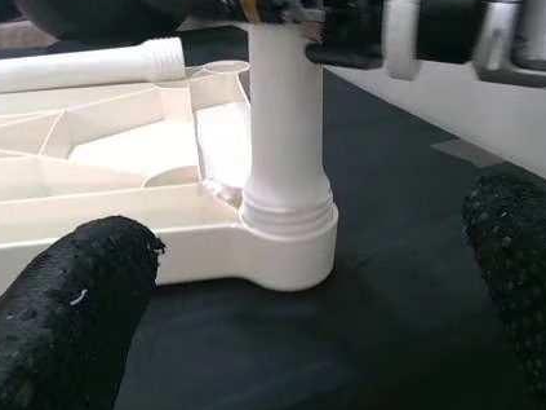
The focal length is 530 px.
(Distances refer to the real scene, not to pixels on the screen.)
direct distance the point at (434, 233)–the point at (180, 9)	7.9 inches
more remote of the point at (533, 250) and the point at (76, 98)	The point at (76, 98)
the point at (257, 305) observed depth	10.6 inches
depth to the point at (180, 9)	8.4 inches
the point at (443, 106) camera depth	19.7 inches
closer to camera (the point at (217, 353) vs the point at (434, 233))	The point at (217, 353)
